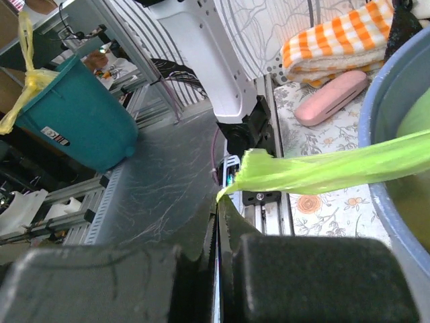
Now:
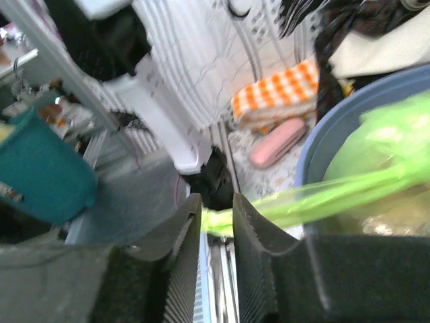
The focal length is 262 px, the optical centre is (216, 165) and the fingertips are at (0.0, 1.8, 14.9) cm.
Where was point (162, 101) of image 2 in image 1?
[211, 36]
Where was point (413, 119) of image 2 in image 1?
out of view
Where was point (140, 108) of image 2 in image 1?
[185, 38]
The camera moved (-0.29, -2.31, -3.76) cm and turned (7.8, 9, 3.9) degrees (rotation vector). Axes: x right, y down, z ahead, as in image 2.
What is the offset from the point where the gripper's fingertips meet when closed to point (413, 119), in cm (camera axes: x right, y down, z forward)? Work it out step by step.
Match in image 1: out of view, so can't triangulate
Depth ≈ 15.8 cm
Right of the camera ≈ 12.1 cm
Down from the camera ≈ -2.8 cm
From the fingertips = (right, down, depth) - fingertips = (12.1, -2.8, 15.8) - (0.0, 1.8, 14.9) = (12.1, -4.6, 0.9) cm
Would closing now pinch that exact spot? no
